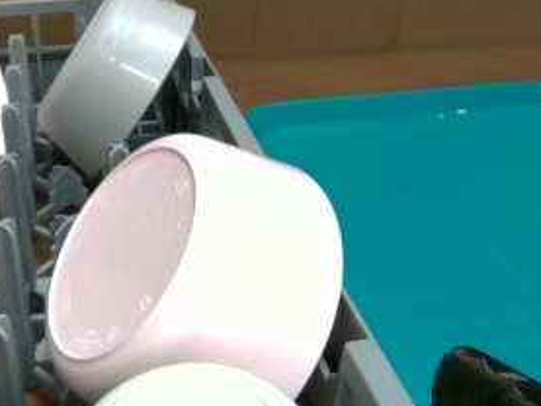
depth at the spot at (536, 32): 701 millimeters
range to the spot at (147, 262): 204 millimeters
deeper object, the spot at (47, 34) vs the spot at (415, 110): The spot at (415, 110)
